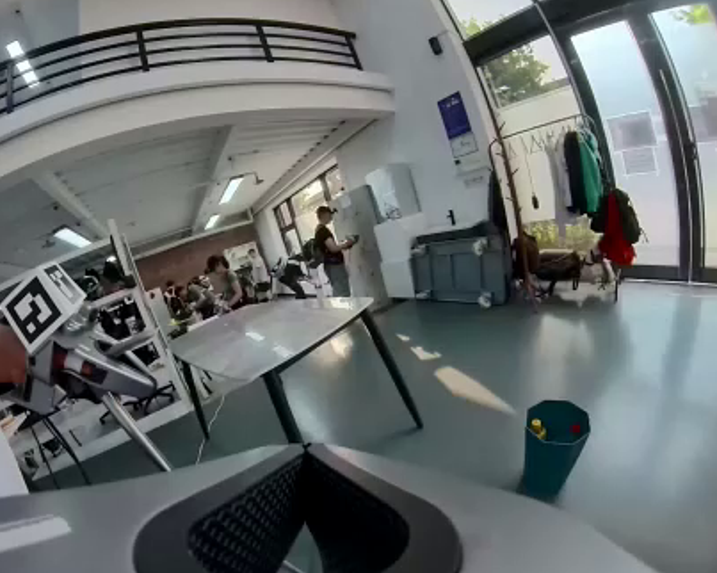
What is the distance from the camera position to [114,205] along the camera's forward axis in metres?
2.779

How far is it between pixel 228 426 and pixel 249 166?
366.9 cm

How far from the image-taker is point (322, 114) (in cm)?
261.1

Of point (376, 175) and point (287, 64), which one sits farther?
point (376, 175)

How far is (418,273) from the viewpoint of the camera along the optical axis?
3.192 meters

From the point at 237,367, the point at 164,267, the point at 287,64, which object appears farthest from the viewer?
the point at 164,267

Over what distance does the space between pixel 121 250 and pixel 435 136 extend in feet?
10.434

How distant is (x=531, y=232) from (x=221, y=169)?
12.541ft

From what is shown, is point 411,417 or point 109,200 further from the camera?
point 109,200

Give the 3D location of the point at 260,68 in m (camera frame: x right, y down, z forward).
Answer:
(-0.778, -1.972, 1.985)

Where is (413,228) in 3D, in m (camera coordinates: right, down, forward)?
(0.656, -0.684, 3.224)

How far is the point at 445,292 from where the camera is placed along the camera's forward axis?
116.61 inches

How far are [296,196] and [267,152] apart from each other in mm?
1351

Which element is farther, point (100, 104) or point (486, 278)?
point (486, 278)

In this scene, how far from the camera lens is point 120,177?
2291mm

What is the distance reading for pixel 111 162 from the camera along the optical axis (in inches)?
77.70

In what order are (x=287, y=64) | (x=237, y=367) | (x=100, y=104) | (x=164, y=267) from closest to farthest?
(x=237, y=367) < (x=100, y=104) < (x=287, y=64) < (x=164, y=267)

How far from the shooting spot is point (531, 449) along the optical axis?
0.779 m

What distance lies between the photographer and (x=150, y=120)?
152.7 cm

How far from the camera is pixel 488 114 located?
8.130 ft

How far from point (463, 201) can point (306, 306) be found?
7.838ft

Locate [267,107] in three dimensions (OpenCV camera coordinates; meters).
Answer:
(-0.738, -1.605, 2.102)

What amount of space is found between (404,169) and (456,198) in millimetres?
721
